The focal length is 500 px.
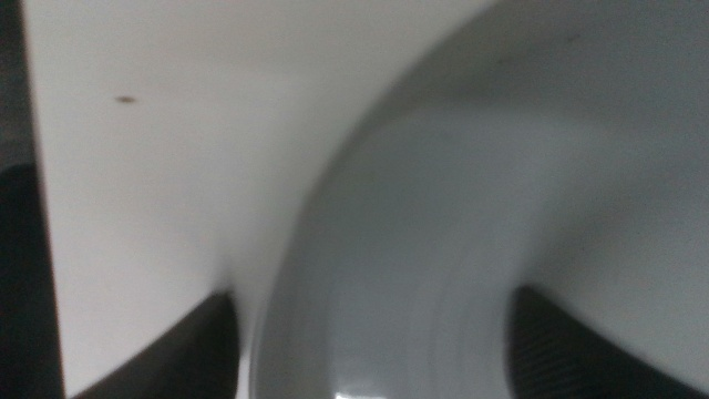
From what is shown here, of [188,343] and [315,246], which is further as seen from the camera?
[315,246]

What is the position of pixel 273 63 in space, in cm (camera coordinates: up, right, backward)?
(2.9, -1.8, -10.5)

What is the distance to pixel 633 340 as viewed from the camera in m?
0.13

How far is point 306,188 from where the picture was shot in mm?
114

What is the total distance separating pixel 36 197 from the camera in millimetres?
118

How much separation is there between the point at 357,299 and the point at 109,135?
0.221 ft

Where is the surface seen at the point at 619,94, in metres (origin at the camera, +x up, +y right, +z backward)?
(0.024, 0.058, -0.113)

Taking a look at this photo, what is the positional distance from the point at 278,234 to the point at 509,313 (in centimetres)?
6.1

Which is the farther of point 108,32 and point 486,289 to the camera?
point 486,289

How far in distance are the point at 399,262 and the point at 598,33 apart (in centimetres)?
6.7

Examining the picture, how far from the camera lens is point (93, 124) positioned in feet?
0.36

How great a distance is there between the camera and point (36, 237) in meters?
0.12

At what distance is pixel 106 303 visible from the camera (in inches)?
4.82

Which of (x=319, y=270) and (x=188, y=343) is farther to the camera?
(x=319, y=270)

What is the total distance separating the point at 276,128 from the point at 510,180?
0.06 metres

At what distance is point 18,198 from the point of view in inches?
4.66

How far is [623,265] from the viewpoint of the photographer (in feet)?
0.41
